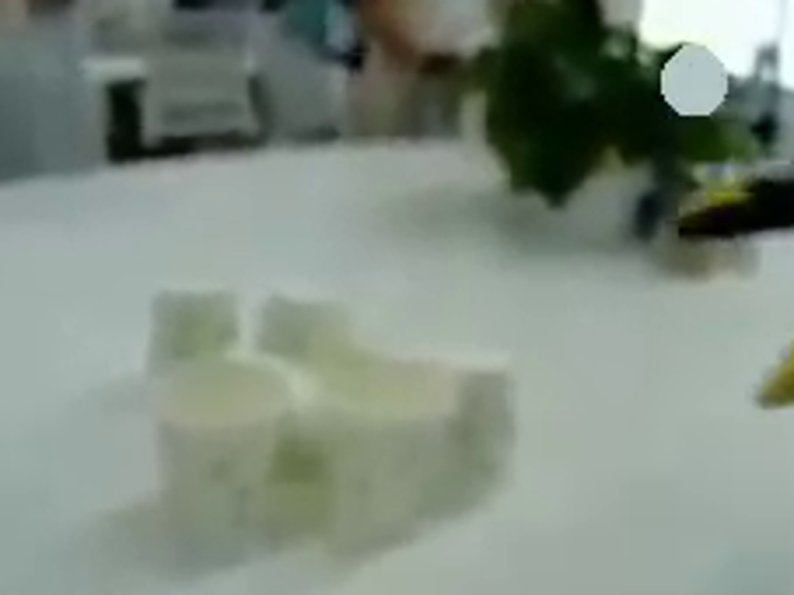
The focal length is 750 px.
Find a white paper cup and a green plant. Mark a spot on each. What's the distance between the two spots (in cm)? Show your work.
White paper cup: at (197, 323), depth ≈ 47.1 cm
Green plant: at (571, 78), depth ≈ 77.2 cm
Offset across the image ≈ 43.1 cm
Depth offset = 77.2 - 47.1 = 30.1 cm
Distance = √(offset across the image² + depth offset²) = √(43.1² + 30.1²) = 52.6 cm
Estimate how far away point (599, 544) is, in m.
0.39
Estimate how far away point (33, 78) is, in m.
1.05
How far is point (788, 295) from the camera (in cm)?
81.8
